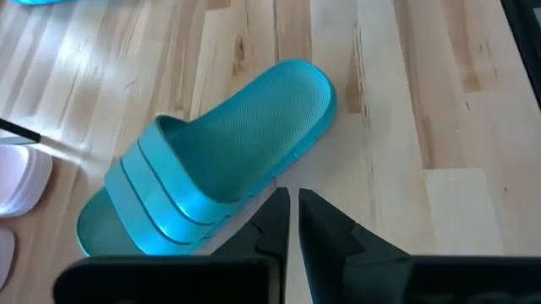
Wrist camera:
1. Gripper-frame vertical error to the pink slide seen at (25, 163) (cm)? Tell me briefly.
Move the gripper 5.1 cm down.
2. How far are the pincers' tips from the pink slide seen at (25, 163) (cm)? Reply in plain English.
Distance from the fingertips to the pink slide seen at (25, 163): 32.2 cm.
